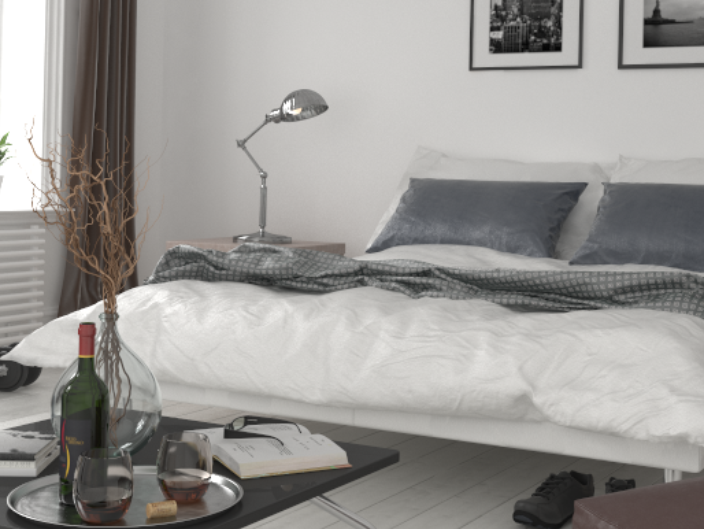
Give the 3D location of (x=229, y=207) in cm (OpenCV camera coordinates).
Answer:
(-63, -29, 627)

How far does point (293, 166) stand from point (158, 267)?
208 cm

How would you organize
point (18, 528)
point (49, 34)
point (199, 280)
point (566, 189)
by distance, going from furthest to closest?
point (49, 34) > point (566, 189) > point (199, 280) > point (18, 528)

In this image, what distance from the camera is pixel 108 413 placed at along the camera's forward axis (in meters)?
2.13

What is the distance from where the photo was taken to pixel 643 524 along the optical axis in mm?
1841

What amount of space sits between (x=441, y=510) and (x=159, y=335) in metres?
0.96

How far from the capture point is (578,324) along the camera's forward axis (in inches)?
120

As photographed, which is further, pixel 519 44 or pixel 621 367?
pixel 519 44

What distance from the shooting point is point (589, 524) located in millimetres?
1927

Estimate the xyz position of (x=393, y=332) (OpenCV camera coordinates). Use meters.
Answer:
(0.11, 0.18, 3.21)

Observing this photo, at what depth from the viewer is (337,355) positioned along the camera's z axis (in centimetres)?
324

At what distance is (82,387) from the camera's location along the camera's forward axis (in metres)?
2.09

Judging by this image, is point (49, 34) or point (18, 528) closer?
point (18, 528)

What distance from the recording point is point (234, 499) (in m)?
2.15

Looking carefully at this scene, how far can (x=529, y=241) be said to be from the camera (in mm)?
4707

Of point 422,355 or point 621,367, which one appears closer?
point 621,367

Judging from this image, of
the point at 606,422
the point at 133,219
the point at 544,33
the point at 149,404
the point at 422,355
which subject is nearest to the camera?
the point at 149,404

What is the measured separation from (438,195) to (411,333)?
1926mm

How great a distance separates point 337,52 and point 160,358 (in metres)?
2.75

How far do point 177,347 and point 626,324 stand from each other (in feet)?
4.16

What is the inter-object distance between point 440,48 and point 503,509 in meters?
2.86

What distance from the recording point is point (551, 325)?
3.10m

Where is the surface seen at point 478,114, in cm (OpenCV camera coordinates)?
(58, -69, 553)
